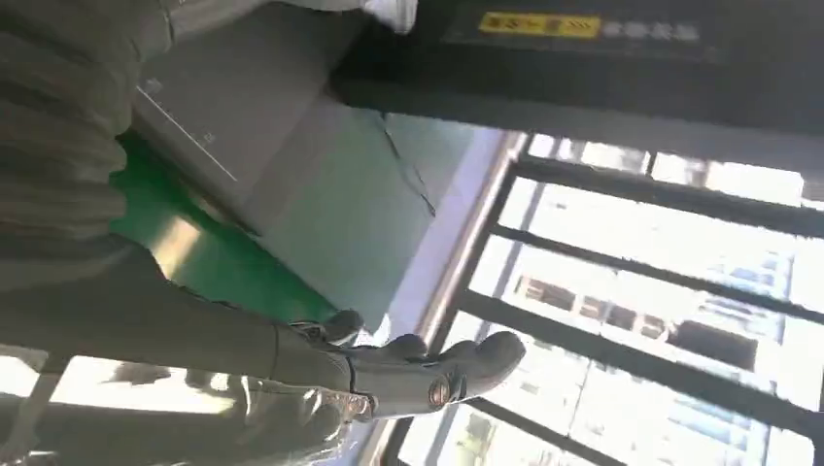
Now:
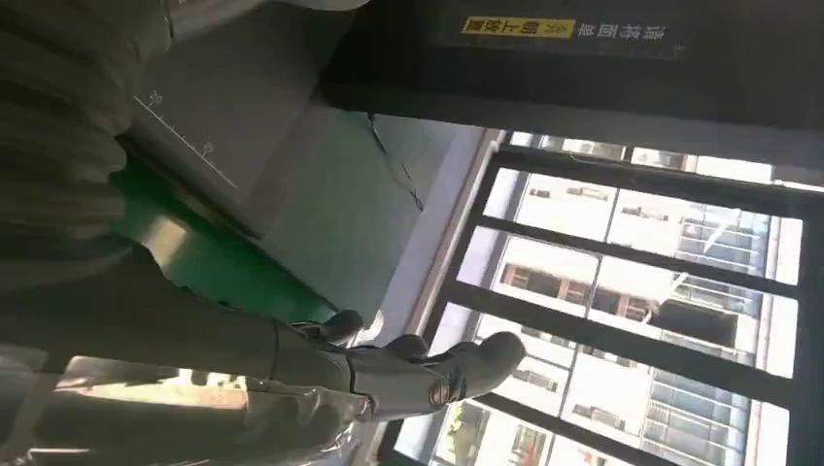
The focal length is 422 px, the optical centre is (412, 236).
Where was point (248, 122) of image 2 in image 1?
[253, 116]
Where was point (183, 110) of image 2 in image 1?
[184, 99]
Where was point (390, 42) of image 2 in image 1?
[403, 39]
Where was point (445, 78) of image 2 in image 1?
[459, 76]
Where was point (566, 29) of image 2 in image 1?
[589, 27]
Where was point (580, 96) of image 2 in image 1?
[601, 98]
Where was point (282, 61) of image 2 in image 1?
[291, 55]
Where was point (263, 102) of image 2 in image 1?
[270, 96]
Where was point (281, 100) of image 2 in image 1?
[288, 95]
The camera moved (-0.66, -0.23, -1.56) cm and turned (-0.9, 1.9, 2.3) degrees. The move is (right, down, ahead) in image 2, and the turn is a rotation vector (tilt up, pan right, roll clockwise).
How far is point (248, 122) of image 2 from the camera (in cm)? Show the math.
Same point in image 1: (253, 116)
Lens distortion: small
Corrected for the turn = (253, 116) rotated by (0.9, -1.9, -2.3) degrees = (231, 114)
Disparity in x = 231 - 248 = -17 px
Pixels from centre = 231 - 412 = -181 px
Depth = (focal length · move right - pixels from centre · move ahead) / disparity = (422 · (-0.66) - (-181) · (-1.56)) / (-17) = (-278.52 - 282.36) / (-17) = -560.88 / (-17) = 33.0 cm
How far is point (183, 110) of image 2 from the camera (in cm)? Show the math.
Same point in image 1: (184, 99)
Lens distortion: small
Corrected for the turn = (184, 99) rotated by (0.9, -1.9, -2.3) degrees = (159, 99)
Disparity in x = 159 - 183 = -24 px
Pixels from centre = 159 - 412 = -253 px
Depth = (focal length · move right - pixels from centre · move ahead) / disparity = (422 · (-0.66) - (-253) · (-1.56)) / (-24) = (-278.52 - 394.68) / (-24) = -673.2 / (-24) = 28.1 cm
